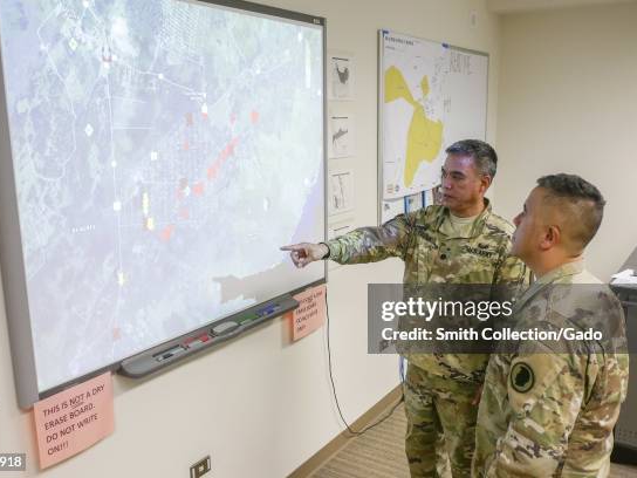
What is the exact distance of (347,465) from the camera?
8.79ft

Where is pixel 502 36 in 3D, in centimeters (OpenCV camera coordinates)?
(137, -150, 423)

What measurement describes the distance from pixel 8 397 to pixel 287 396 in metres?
1.24

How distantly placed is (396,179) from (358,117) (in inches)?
19.2

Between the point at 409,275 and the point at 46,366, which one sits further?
the point at 409,275

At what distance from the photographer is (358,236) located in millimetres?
2120

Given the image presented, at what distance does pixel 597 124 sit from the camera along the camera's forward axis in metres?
4.01

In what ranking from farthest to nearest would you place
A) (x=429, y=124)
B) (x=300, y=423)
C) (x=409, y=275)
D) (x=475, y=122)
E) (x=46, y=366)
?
(x=475, y=122) > (x=429, y=124) > (x=300, y=423) > (x=409, y=275) > (x=46, y=366)

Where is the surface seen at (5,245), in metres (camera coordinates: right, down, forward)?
(-0.73, 0.02, 1.30)

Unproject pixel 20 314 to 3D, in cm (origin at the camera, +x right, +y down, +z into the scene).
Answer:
(-71, 18, 134)

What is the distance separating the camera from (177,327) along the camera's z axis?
1.78 m

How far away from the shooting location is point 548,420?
121cm

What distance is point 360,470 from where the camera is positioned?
8.67 feet

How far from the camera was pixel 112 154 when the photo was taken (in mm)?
1520

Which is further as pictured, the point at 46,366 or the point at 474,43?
the point at 474,43

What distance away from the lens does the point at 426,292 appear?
205cm

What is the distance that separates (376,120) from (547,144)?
6.47 feet

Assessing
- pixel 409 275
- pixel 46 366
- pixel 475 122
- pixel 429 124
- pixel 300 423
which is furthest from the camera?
pixel 475 122

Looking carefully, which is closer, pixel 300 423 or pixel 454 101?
pixel 300 423

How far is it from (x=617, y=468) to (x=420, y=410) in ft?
4.15

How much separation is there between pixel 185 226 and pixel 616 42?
343cm

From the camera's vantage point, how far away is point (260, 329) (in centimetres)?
219

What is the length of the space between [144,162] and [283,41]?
0.79 m
